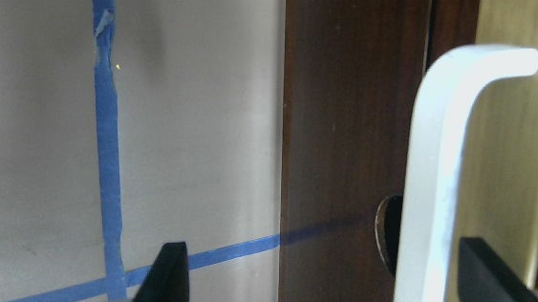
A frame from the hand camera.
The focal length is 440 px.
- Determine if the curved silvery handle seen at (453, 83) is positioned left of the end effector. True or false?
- false
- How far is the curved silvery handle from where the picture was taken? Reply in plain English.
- 4.4 inches, roughly.
